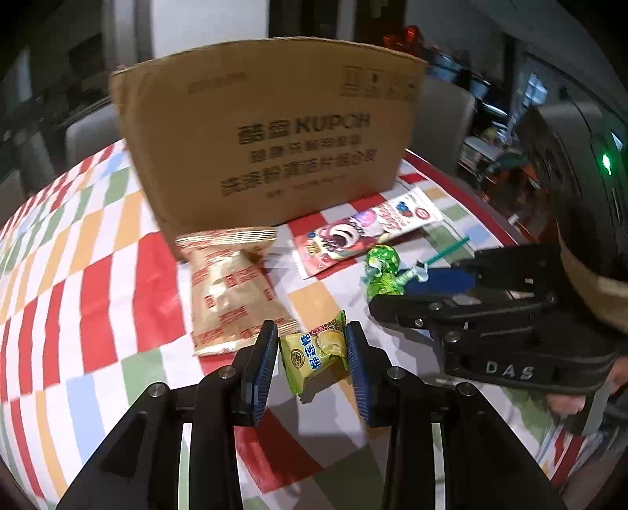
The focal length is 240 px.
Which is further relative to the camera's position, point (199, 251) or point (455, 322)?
point (199, 251)

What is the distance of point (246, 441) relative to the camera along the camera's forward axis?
104mm

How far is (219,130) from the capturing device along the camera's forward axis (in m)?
0.115

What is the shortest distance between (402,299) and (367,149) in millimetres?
131

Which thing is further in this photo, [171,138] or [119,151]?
[119,151]

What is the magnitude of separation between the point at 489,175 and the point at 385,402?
610 mm

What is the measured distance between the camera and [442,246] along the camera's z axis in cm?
20.3

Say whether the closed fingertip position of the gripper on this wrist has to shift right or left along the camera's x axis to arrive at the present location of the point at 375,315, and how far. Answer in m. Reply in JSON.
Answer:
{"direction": "right", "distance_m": 0.041}

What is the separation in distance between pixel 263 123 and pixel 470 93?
0.675 meters

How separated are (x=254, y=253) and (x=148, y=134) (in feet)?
0.318

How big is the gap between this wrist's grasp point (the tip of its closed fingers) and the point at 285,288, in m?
0.046

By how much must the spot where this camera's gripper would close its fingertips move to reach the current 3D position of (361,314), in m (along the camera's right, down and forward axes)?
(0.035, -0.003, 0.028)

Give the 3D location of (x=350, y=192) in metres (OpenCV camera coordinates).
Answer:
(0.037, -0.070, 0.217)

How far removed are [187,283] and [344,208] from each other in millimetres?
155

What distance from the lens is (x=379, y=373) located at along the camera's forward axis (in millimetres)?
80

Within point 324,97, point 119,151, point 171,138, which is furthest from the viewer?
point 119,151

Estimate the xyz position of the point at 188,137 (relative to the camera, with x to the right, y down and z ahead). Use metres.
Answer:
(-0.068, -0.072, 0.108)

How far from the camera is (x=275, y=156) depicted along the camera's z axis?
5.87 inches

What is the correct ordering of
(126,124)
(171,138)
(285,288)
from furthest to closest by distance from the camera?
(285,288) > (171,138) > (126,124)

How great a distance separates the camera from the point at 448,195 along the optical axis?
10.21 inches

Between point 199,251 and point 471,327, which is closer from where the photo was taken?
point 471,327

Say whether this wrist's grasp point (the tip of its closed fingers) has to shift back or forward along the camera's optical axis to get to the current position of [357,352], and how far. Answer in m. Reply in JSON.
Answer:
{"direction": "back", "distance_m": 0.038}

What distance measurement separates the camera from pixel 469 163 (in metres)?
1.507

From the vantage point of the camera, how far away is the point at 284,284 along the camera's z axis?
0.170 metres

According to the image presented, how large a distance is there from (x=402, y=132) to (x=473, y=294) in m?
0.157

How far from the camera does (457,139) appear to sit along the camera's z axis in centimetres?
50.3

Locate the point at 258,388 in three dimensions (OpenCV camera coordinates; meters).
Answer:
(-0.018, 0.041, 0.073)
